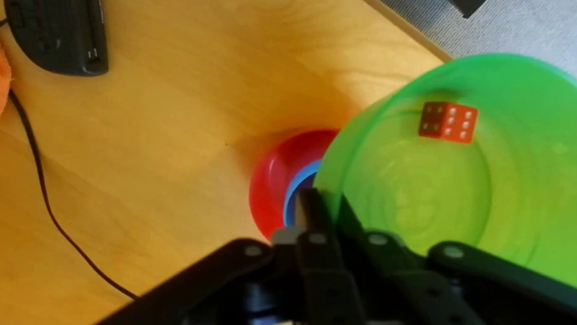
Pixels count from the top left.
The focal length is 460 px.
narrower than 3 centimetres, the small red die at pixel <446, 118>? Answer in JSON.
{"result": true}

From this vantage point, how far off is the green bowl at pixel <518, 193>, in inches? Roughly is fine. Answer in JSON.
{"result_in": 8}

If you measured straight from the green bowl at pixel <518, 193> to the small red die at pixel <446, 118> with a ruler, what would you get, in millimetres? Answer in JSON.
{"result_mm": 48}

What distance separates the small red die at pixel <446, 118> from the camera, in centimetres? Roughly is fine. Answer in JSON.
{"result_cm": 19}

